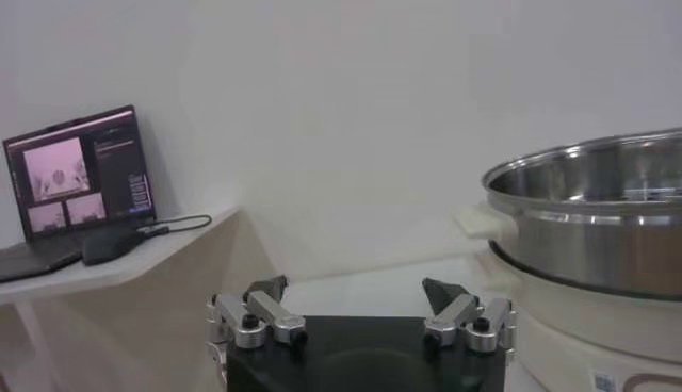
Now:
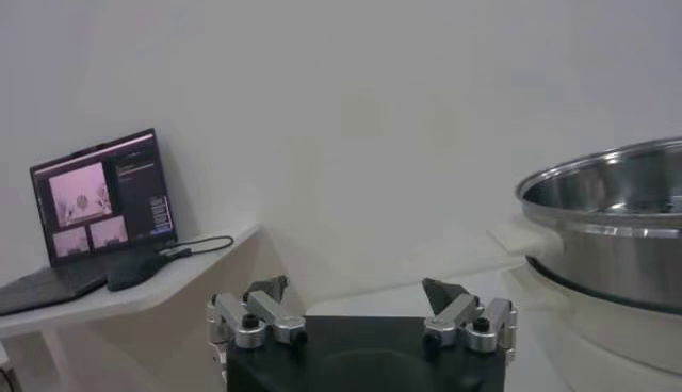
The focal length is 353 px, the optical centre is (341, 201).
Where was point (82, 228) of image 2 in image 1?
[58, 204]
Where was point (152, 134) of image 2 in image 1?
[132, 111]
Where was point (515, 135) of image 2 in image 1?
[491, 126]
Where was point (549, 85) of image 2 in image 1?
[525, 79]
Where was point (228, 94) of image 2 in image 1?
[210, 73]
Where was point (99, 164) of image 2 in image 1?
[76, 139]
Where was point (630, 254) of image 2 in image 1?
[578, 239]
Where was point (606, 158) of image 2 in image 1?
[568, 151]
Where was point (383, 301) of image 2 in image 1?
[357, 283]
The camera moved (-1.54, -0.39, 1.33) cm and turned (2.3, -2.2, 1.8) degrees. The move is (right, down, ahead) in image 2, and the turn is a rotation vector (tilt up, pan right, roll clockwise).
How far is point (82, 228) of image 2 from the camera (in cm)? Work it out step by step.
In image 1: (58, 204)
Lens distortion: small
Without the rotation = (58, 204) rotated by (-2.3, 2.2, -1.8) degrees = (80, 226)
Parallax in x = 80 - 82 = -2 px, too small to triangulate
Depth by eye: about 77.1 cm
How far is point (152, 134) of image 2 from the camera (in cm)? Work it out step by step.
In image 1: (132, 111)
Lens distortion: small
Without the rotation = (132, 111) rotated by (-2.3, 2.2, -1.8) degrees = (149, 134)
Parallax in x = 149 - 152 = -3 px, too small to triangulate
Depth by eye: about 73.7 cm
